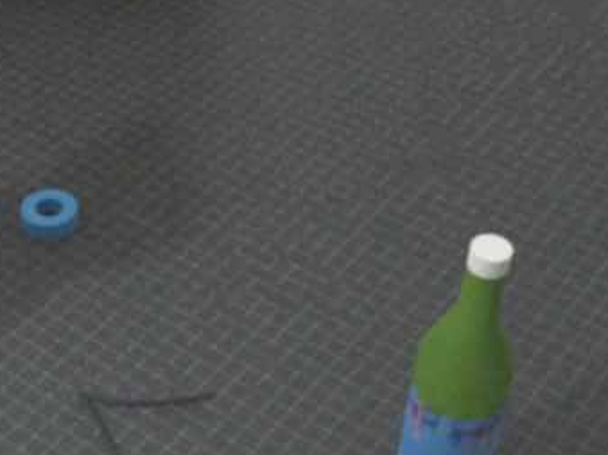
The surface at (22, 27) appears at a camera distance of 1.69 meters.
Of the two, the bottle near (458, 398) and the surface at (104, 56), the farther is the surface at (104, 56).
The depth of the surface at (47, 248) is 1.36 meters.
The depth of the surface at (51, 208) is 1.40 meters.
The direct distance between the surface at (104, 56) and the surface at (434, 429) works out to 0.82 meters.
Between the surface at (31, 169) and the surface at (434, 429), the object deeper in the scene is the surface at (31, 169).
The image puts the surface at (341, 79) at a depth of 1.63 meters.
